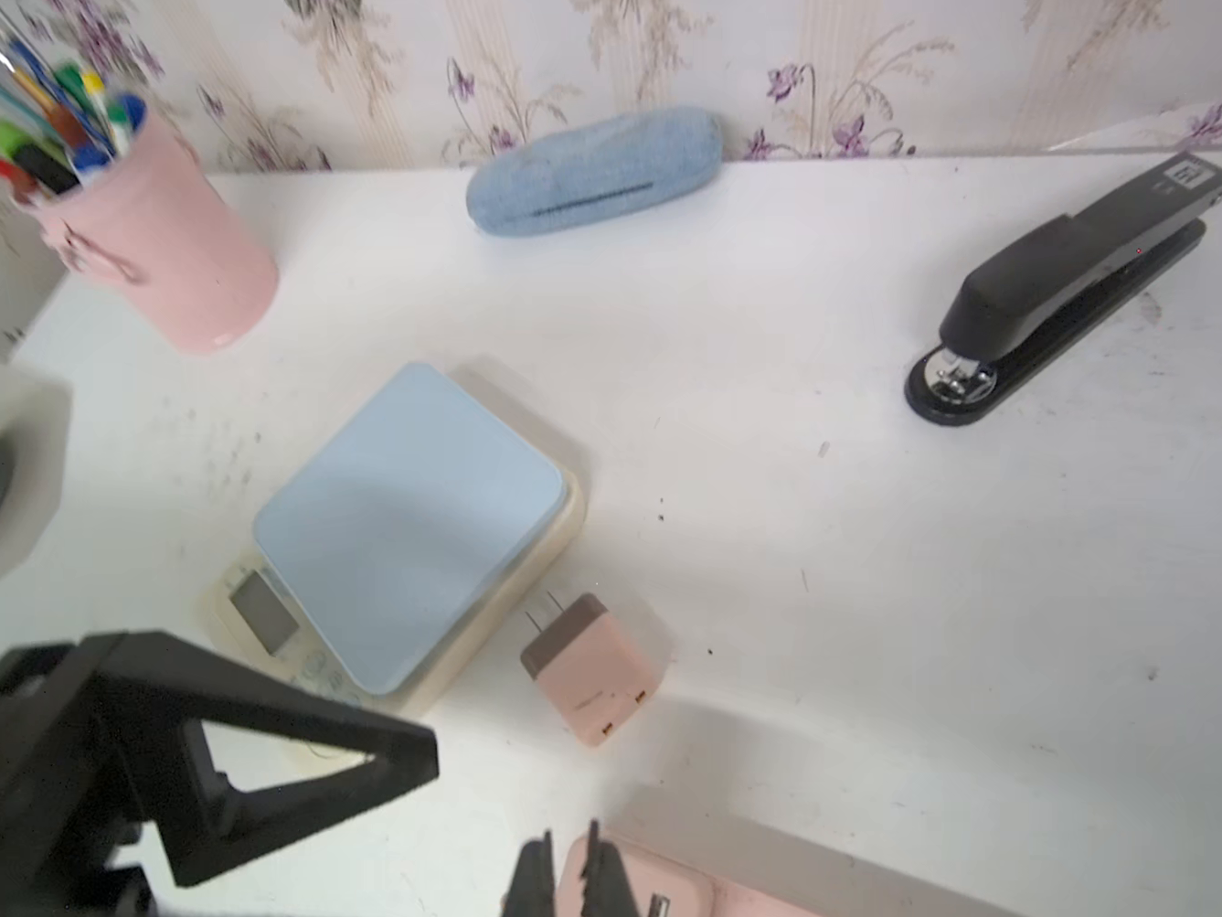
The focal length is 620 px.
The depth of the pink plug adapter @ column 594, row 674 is 25 centimetres.
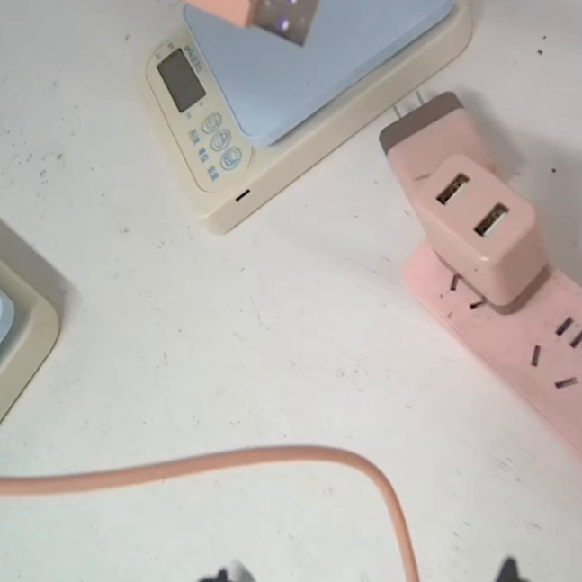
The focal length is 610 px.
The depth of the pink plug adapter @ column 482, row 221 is 20 centimetres.
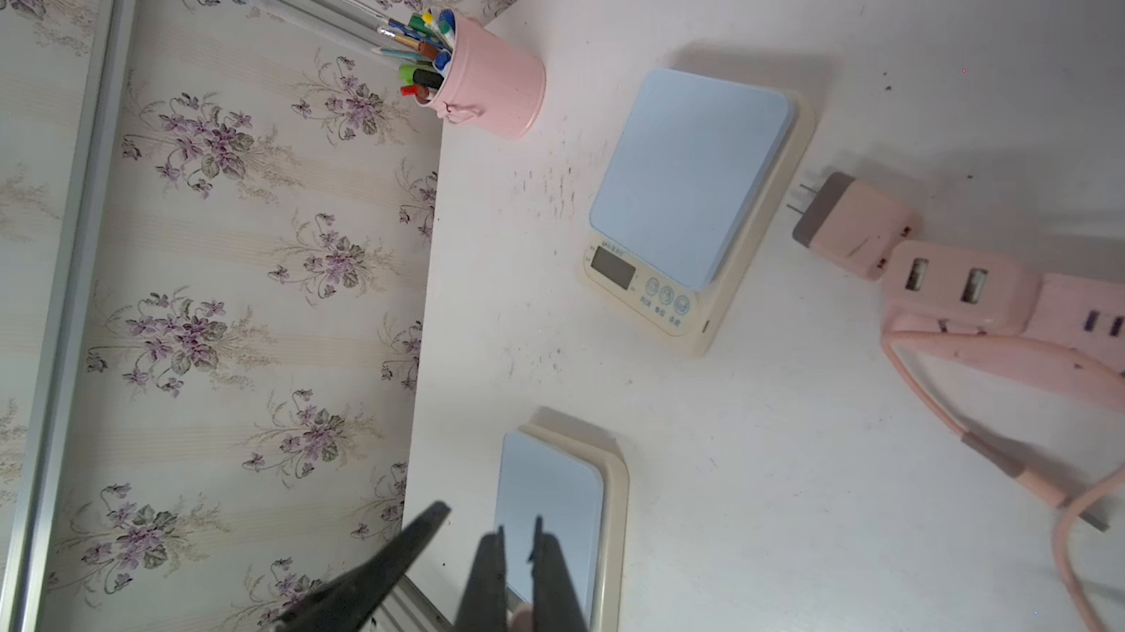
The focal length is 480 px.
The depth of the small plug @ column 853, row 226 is 26 centimetres.
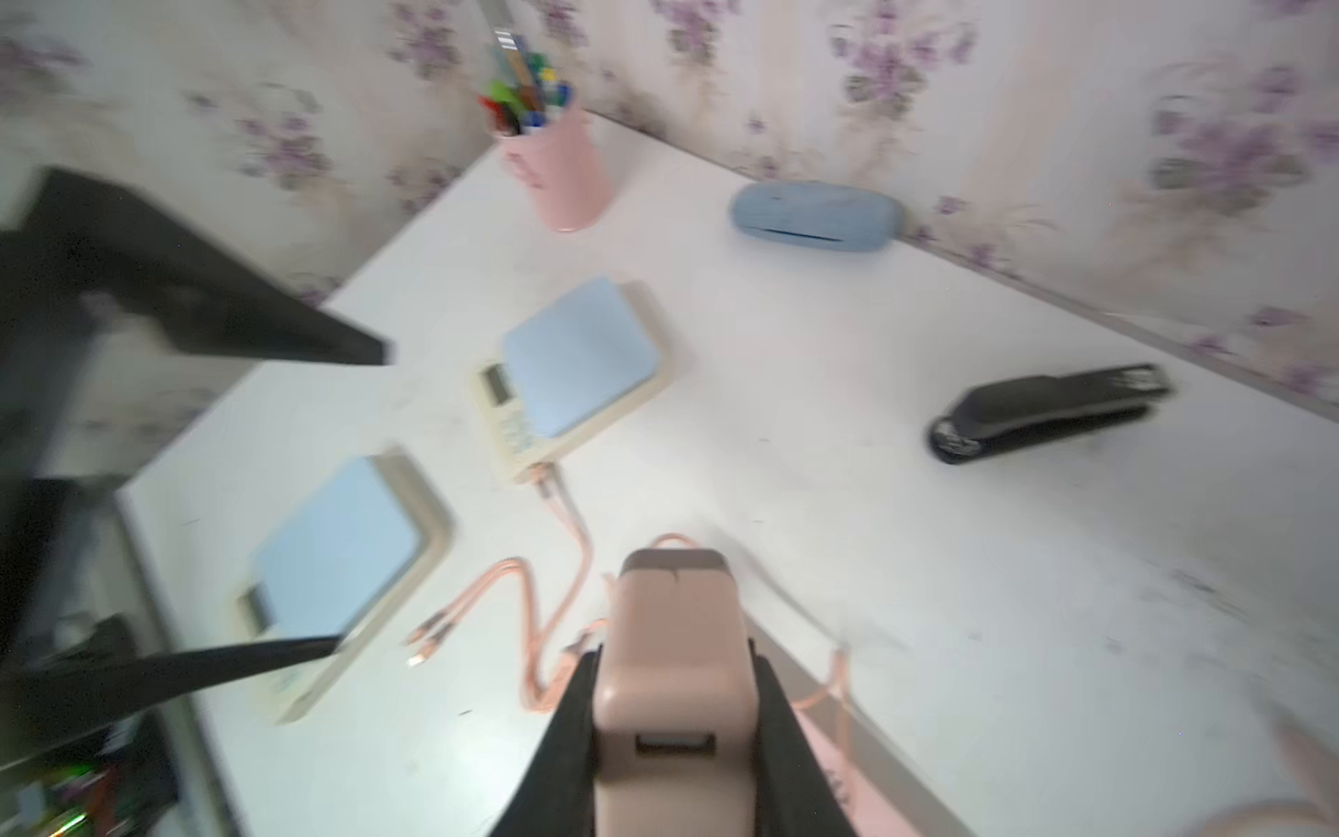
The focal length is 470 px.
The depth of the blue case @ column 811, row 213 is 45 centimetres.
